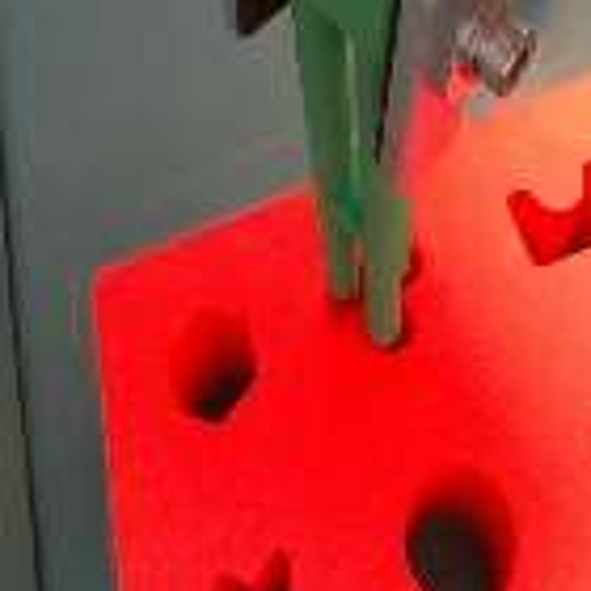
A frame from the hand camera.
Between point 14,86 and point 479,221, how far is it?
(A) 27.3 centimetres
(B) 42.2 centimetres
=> (A)
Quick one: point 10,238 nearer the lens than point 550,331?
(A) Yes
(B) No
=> (B)
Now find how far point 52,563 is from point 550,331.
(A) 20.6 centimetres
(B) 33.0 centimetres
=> (A)
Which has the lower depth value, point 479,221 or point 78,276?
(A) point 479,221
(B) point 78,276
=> (A)
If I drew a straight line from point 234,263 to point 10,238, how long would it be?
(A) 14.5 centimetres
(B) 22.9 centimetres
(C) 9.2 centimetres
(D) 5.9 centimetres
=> (A)
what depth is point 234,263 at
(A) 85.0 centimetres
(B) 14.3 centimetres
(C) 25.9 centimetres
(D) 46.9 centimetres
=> (C)
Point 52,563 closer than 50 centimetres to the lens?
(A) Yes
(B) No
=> (A)
